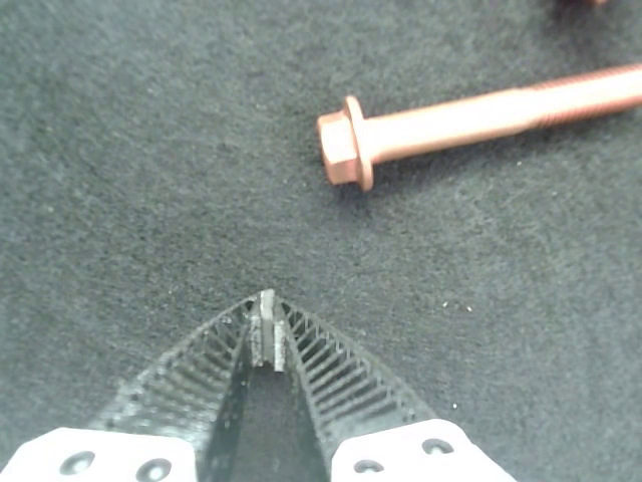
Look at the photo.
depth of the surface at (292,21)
9.8 centimetres

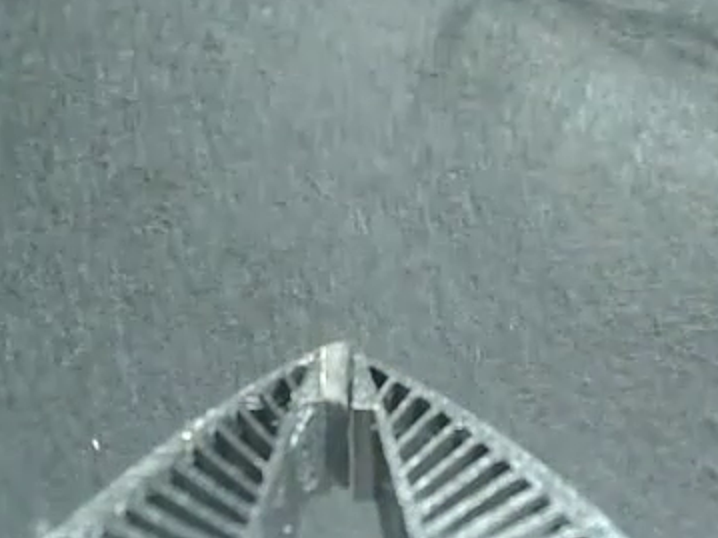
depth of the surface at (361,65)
18.5 centimetres

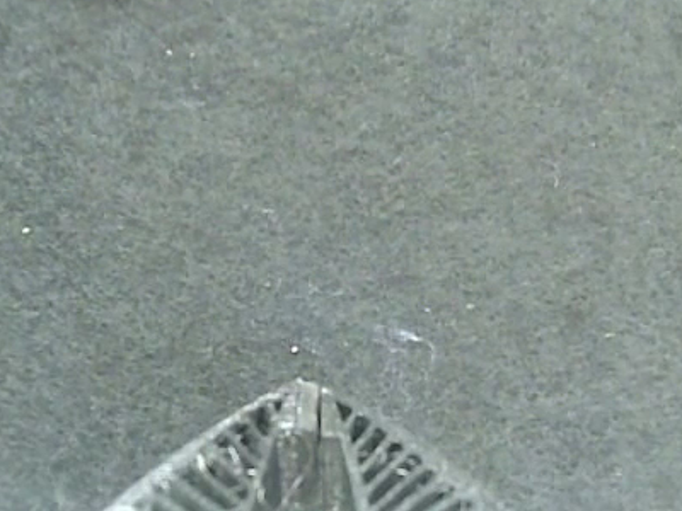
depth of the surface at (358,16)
15.5 centimetres

